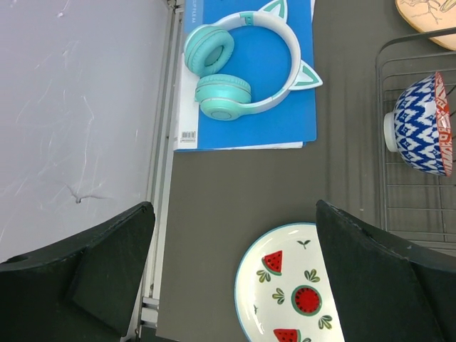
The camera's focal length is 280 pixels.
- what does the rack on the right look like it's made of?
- Metal wire
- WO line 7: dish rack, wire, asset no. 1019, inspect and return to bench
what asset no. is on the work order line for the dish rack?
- Asset no. 1019
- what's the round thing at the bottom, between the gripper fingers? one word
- Plate
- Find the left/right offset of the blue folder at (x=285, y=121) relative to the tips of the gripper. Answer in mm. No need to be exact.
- Should be 83 mm to the right.
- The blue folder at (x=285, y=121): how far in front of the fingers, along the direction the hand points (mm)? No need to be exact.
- About 269 mm along the axis.
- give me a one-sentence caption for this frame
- A gripper hovers over a gray surface with cat-ear headphones on a blue book, a watermelon-print plate and a patterned bowl in a wire rack.
